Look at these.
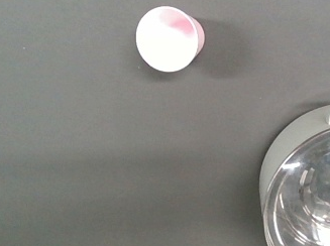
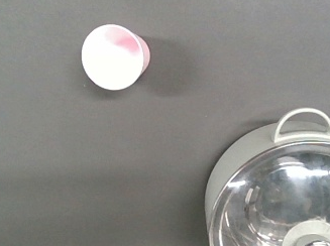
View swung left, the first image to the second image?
no

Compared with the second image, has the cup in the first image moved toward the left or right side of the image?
right

